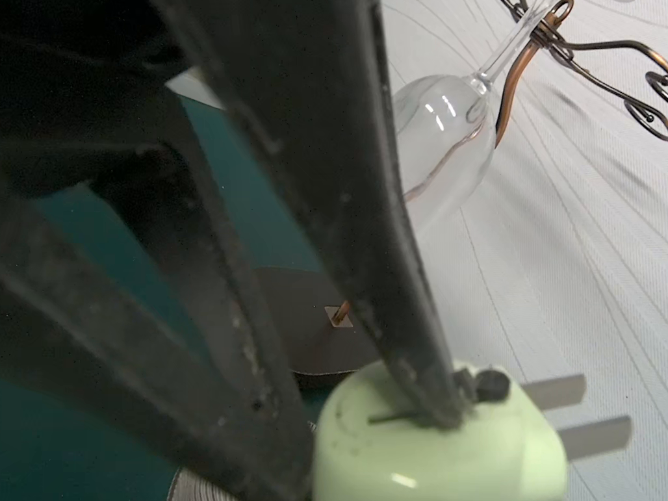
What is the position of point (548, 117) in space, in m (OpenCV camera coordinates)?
(0.235, -0.136, 0.440)

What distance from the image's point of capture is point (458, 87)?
0.749ft

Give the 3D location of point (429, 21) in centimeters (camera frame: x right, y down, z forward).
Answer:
(13.4, -29.5, 57.6)

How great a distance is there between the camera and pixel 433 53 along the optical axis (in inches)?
22.37

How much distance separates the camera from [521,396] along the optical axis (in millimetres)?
77

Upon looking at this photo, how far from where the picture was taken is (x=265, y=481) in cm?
8.0

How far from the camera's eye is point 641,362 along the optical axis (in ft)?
1.227

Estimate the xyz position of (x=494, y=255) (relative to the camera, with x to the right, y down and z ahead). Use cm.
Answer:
(18.9, 0.5, 48.6)

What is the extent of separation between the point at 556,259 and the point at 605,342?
8.9 cm

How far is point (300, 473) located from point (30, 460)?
0.243m

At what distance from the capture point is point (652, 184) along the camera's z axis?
36.3cm

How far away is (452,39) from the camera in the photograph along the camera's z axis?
0.543 meters

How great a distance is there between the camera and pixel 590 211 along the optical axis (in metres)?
0.405

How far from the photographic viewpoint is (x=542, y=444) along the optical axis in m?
0.071
